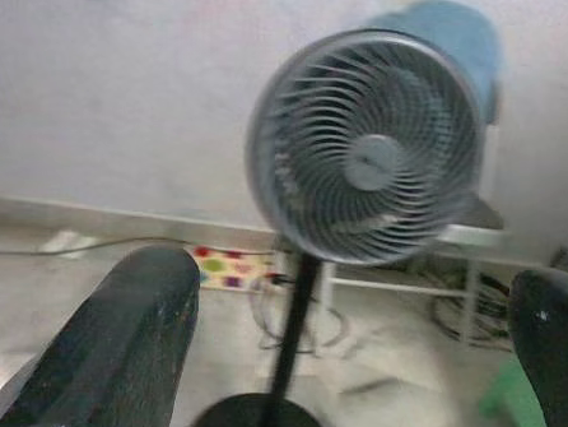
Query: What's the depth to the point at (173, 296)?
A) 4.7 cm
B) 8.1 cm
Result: B
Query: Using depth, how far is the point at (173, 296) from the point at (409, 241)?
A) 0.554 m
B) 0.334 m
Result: A
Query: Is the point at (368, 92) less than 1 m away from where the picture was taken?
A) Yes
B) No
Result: A
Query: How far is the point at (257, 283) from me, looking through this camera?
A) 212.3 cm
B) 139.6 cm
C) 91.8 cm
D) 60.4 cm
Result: B
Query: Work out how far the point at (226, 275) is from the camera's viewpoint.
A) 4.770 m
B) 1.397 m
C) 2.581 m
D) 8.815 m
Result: B
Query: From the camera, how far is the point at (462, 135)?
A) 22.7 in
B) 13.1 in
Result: A
